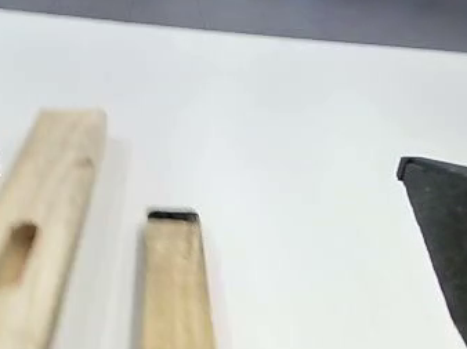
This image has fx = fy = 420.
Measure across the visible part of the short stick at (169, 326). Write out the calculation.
Real span ~ 2.9 cm
Endpoints: (131, 326), (212, 326)
Span in pixels = 212 - 131 = 81 px
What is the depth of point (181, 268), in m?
0.157
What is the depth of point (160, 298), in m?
0.145
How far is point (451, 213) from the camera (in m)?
0.080
